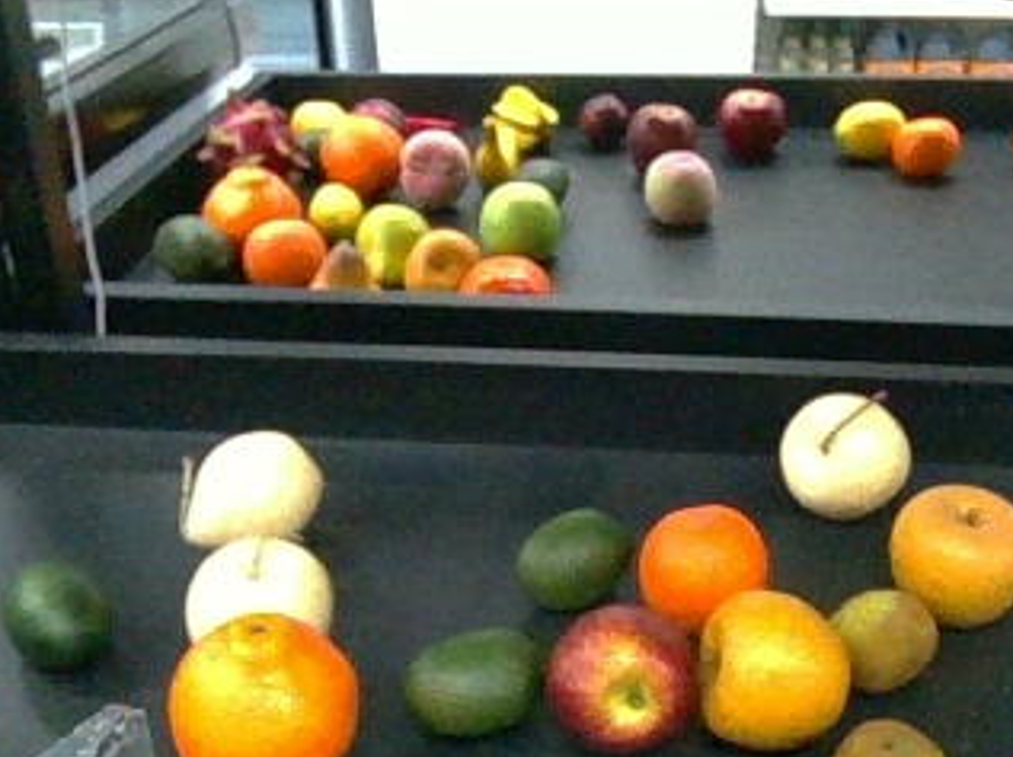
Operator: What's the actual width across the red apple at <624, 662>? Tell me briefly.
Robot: 0.079 m, roughly.
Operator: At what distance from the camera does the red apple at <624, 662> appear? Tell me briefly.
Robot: Depth: 0.663 m.
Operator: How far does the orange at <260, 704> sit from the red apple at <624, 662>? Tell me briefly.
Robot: About 0.184 m, straight-line.
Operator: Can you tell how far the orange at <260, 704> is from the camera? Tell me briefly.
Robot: About 0.621 m from the camera.
